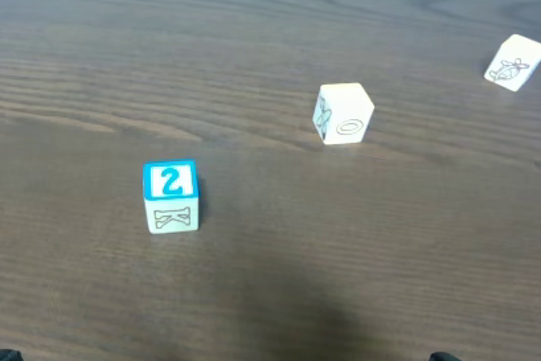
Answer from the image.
Operator: I'm about to grab the block @ <171, 188>. How wide is it?
Robot: It's about 0.029 meters across.
Operator: Let me know the depth of the block @ <171, 188>.
Robot: The depth is 0.237 meters.
